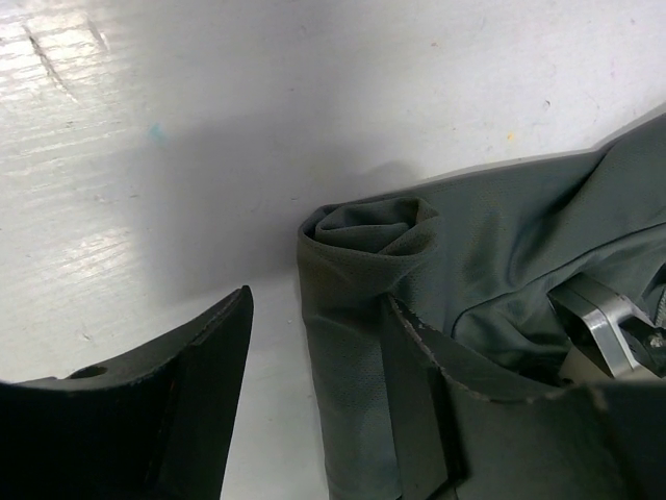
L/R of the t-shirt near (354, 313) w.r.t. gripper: right
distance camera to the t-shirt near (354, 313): 0.158 metres
